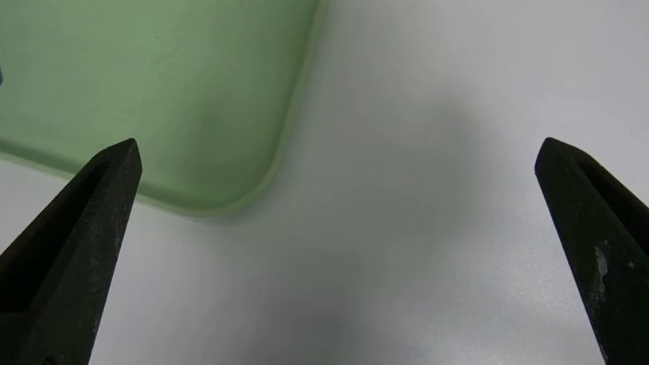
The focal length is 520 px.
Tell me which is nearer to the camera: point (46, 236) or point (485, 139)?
point (46, 236)

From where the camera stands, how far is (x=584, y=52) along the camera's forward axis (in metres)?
0.203

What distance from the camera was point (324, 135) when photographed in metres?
0.215

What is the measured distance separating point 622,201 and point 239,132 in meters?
0.156

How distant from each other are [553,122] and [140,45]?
17.7 centimetres

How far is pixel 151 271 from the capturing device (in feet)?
0.726

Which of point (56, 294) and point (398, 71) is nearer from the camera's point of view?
point (56, 294)

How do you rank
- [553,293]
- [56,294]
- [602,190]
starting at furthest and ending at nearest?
[553,293]
[602,190]
[56,294]

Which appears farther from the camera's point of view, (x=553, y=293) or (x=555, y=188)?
(x=553, y=293)

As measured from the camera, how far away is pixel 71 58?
23.3cm

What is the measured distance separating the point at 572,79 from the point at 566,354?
0.340 feet

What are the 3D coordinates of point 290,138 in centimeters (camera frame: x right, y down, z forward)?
(-1.5, -1.8, 21.7)

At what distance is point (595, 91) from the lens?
7.94 inches

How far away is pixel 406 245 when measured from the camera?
207 millimetres

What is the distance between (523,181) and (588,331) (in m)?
0.059

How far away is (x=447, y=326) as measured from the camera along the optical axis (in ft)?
0.663

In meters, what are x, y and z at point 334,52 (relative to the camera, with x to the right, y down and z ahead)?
(0.004, -0.055, 0.217)

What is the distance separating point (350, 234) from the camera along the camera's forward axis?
0.210 meters

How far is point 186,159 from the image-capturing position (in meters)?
0.221

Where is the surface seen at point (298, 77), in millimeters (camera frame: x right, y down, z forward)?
(-11, -44, 216)

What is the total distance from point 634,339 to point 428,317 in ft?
0.409

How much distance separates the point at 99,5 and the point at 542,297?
0.228 metres

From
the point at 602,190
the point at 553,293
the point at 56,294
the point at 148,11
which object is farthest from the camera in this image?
the point at 148,11
